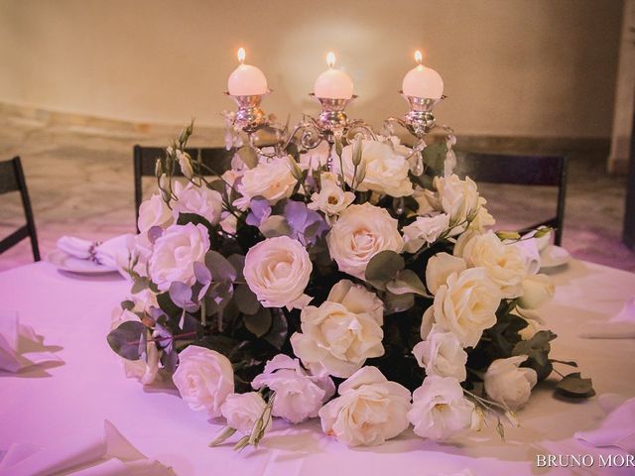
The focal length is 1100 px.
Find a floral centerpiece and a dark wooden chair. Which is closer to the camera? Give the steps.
Floral centerpiece: at (334, 293), depth: about 144.9 cm
Dark wooden chair: at (520, 177), depth: about 248.2 cm
Depths: 144.9 < 248.2
Answer: floral centerpiece
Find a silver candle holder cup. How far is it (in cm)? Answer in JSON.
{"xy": [250, 111], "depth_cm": 165.9}
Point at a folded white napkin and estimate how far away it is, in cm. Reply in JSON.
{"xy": [98, 250], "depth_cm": 200.5}
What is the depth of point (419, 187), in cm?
157.3
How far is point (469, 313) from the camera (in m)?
1.413
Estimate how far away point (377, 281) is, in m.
1.429
